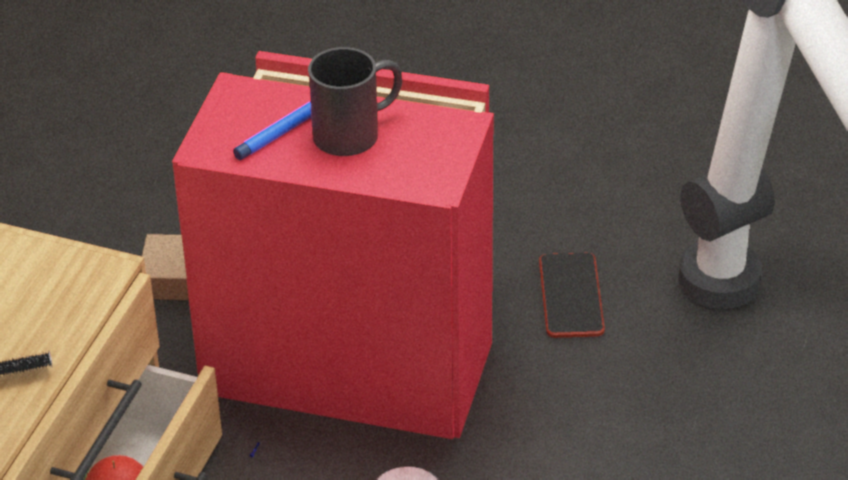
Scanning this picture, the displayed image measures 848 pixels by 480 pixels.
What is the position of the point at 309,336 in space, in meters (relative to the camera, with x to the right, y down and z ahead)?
(-0.130, 0.110, 2.509)

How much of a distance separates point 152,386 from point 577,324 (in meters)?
0.526

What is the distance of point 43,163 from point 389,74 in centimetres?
63.5

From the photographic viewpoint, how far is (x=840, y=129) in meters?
2.972

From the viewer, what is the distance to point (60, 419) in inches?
89.52

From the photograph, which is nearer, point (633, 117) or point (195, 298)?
point (195, 298)

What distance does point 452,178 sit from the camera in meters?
2.361

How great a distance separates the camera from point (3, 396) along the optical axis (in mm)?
2269

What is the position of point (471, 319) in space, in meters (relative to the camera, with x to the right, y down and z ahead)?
(0.054, 0.090, 2.513)

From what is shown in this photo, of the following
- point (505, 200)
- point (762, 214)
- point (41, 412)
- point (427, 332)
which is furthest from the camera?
point (505, 200)

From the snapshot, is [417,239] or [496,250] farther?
[496,250]

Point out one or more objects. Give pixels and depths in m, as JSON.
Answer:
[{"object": "marker", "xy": [272, 132], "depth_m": 2.402}, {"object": "mug", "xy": [347, 99], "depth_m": 2.340}]

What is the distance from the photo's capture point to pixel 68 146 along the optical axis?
297.2 centimetres

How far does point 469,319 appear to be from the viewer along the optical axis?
2.501 m

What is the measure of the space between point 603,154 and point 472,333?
19.60 inches

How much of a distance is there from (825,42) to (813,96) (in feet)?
2.372

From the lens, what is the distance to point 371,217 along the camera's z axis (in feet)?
7.751

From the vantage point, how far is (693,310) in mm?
2715
